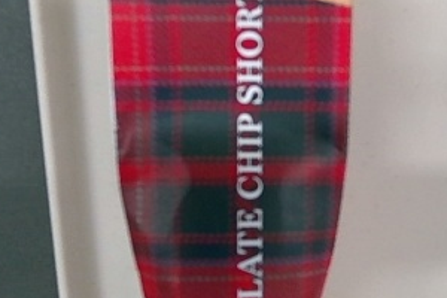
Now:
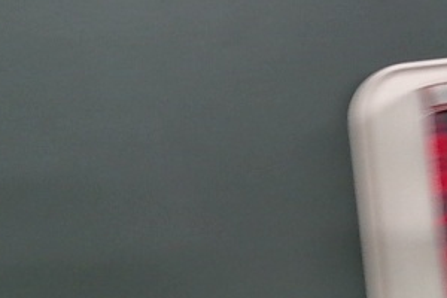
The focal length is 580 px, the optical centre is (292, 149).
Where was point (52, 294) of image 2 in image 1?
out of view
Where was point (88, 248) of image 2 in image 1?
out of view
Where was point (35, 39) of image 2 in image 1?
out of view
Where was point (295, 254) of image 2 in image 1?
out of view
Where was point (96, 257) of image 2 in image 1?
out of view
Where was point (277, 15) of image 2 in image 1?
out of view
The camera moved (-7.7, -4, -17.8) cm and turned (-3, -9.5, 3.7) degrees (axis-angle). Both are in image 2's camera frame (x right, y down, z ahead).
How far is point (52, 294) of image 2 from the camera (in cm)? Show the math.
Match in image 1: out of view, so can't triangulate
Depth ~ 42.4 cm
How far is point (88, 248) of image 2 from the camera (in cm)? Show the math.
Match in image 1: out of view, so can't triangulate
Depth ~ 41.2 cm
